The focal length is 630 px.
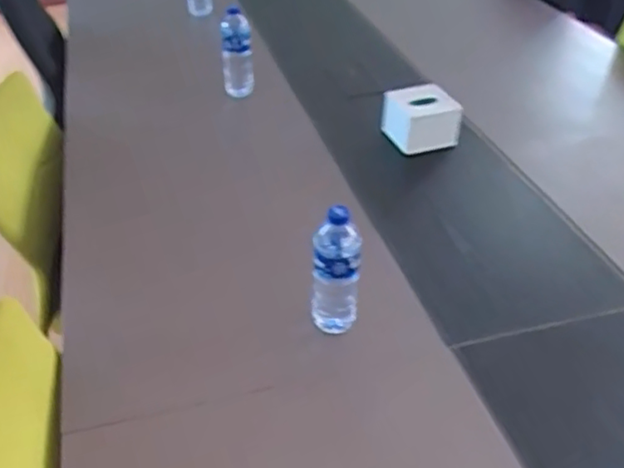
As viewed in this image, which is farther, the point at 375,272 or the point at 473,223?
the point at 473,223

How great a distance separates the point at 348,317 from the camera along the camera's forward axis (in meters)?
0.987

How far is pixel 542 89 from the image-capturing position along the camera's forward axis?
175.8 centimetres

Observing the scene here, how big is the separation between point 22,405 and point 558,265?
0.877 m

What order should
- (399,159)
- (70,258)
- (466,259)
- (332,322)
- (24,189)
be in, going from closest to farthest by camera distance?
(332,322) < (466,259) < (399,159) < (24,189) < (70,258)

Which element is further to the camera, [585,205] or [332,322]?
[585,205]

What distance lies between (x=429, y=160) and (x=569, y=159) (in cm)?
33.3

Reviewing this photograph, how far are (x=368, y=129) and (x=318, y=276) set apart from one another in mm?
571

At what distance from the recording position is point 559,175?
1449mm

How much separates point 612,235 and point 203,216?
1.065 meters

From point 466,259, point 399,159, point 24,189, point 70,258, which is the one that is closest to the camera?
point 466,259

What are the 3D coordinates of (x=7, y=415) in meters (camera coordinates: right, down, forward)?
(-0.350, 0.208, 0.698)

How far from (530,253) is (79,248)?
1.140 m

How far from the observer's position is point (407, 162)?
1348 mm

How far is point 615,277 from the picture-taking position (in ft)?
3.572

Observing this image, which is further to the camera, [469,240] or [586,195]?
[586,195]

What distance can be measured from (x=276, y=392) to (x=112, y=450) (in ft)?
0.774

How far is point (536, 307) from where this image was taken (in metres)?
1.055

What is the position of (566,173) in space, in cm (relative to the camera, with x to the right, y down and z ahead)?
(56.0, -13.5, 145.4)

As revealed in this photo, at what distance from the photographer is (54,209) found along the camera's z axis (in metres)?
1.569

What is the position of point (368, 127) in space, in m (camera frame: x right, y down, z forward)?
(0.124, -0.237, 1.415)

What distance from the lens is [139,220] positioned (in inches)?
66.46

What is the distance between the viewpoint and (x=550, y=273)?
1.113 m
